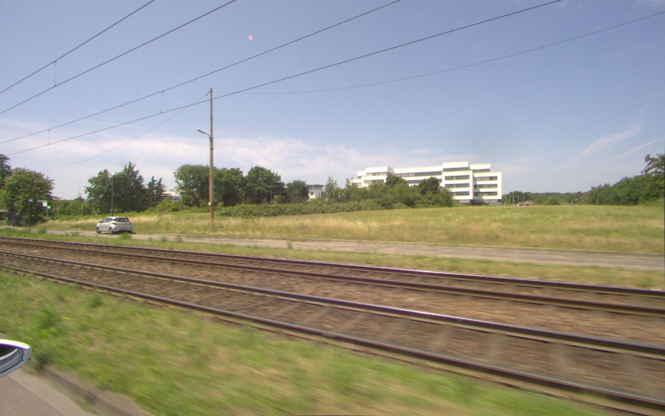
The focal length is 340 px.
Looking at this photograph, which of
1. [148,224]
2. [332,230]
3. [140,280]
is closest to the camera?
[140,280]

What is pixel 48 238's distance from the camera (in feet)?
72.1

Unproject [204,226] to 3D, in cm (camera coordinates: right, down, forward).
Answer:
(-1042, 99, 2752)

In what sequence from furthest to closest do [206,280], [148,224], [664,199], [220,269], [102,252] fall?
[664,199]
[148,224]
[102,252]
[220,269]
[206,280]

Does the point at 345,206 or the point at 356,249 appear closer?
the point at 356,249

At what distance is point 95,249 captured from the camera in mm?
15499

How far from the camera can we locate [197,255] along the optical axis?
45.4ft

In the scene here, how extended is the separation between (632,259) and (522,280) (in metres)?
7.28

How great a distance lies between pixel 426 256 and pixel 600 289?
468 centimetres

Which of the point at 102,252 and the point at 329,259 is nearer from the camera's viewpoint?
the point at 329,259

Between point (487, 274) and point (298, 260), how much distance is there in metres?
5.70

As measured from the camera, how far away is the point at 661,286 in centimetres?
725

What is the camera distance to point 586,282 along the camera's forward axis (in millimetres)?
7905

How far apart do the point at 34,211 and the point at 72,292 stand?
55907 mm

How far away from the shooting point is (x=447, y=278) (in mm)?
8668

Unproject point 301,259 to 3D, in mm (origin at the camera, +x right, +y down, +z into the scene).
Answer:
(-1112, 1540, 12222)

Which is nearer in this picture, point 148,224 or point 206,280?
point 206,280

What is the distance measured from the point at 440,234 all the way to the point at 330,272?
9.89 metres

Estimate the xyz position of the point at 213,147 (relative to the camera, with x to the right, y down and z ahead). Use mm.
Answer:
(-9928, -5378, 28354)

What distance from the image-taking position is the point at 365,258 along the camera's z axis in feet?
36.7

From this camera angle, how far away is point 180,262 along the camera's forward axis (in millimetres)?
12031

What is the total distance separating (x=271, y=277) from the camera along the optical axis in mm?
8757

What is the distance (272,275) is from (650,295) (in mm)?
8356
